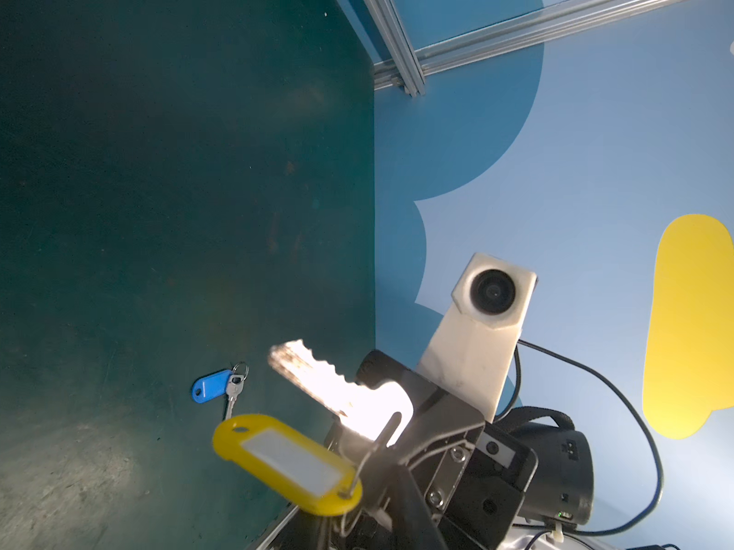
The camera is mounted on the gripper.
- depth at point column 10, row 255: 17.5 centimetres
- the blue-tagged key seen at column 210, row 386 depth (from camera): 28.9 centimetres
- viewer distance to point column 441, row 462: 12.8 centimetres
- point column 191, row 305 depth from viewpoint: 27.7 centimetres
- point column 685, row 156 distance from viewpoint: 53.2 centimetres
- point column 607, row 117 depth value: 57.4 centimetres
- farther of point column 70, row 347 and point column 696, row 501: Point column 696, row 501
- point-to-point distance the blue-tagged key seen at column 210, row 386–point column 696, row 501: 80.4 centimetres
